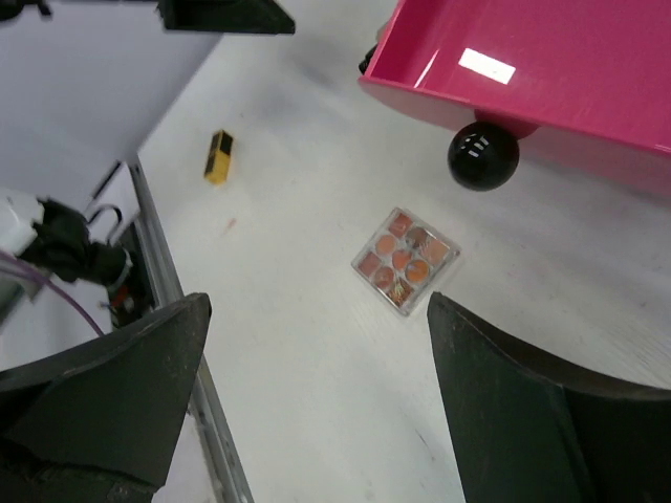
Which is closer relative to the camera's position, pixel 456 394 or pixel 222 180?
pixel 456 394

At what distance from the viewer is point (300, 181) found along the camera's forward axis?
46.0 cm

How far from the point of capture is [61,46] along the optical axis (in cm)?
67.5

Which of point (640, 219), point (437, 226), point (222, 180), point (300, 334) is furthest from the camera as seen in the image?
point (222, 180)

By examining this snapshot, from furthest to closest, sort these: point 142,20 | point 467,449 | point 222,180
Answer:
point 142,20 → point 222,180 → point 467,449

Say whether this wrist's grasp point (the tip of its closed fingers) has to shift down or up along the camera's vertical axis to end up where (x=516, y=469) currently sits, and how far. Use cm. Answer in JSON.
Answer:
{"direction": "down", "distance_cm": 2.6}

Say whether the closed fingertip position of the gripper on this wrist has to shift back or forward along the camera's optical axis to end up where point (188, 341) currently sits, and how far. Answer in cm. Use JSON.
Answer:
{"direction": "back", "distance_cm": 2.0}

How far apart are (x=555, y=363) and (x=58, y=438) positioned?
0.10 metres

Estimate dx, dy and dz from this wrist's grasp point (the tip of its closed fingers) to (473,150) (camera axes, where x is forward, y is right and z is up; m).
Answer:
(0.026, 0.065, 0.063)

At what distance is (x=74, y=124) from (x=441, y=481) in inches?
32.91

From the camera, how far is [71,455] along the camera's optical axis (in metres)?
0.07

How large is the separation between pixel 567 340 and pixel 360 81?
19.6 cm

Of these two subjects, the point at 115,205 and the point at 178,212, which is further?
the point at 115,205

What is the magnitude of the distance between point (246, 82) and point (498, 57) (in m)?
0.50

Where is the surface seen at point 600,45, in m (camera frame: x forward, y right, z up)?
(0.179, 0.117, 0.094)

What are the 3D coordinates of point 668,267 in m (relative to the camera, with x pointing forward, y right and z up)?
(0.230, 0.189, -0.006)

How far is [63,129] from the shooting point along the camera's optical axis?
74.8cm

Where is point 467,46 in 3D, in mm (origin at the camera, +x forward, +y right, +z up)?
(221, 71, 115)

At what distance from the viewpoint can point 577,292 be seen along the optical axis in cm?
25.4

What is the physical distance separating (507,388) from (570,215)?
0.756 ft

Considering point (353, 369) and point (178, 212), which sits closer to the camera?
point (353, 369)

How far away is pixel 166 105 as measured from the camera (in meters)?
0.81

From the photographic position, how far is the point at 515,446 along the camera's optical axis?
8.1 cm

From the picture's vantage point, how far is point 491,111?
0.17 metres

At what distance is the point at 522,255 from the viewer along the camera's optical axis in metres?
0.28

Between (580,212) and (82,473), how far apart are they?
0.29 meters

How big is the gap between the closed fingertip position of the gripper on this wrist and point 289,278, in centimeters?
26.8
